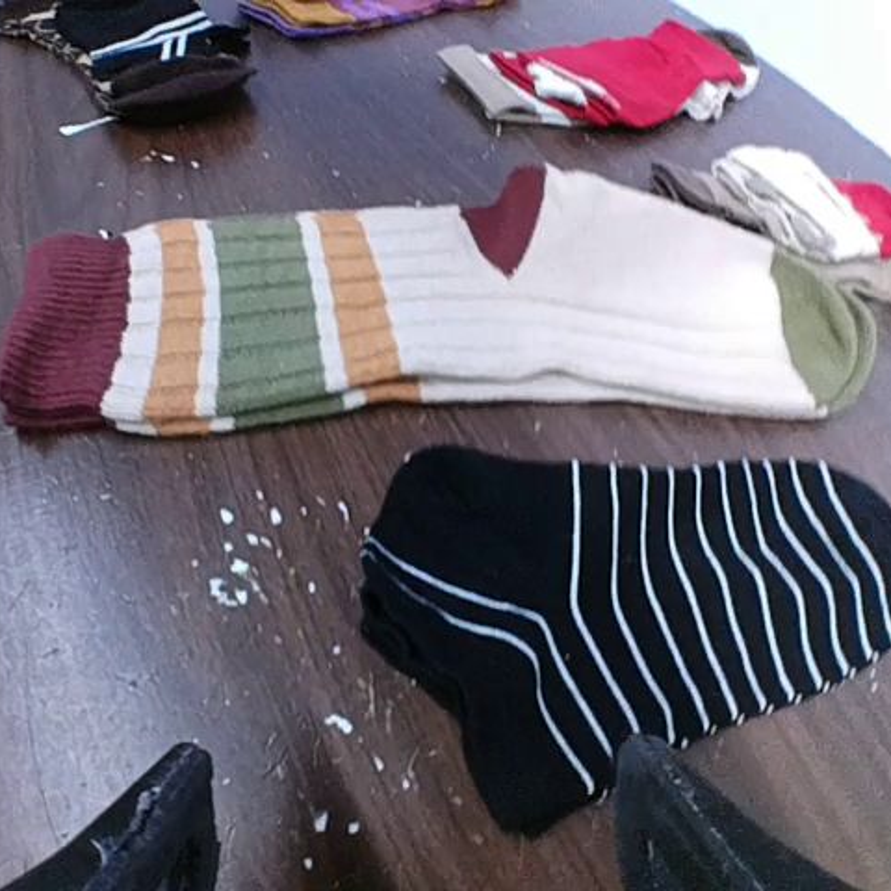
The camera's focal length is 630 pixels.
Which direction in the camera image, left or right, would you advise sending the gripper so it ends up nearer the black striped sock located at column 578, row 607?
right

If this photo were flipped top to bottom, which half would the banded sock located at column 179, row 325 appear in, right or left?
left

To slide the banded sock located at column 179, row 325 until it touches the black striped sock located at column 578, row 607, which way, right or left, must the banded sock located at column 179, row 325 be pushed as seen in the image?
right

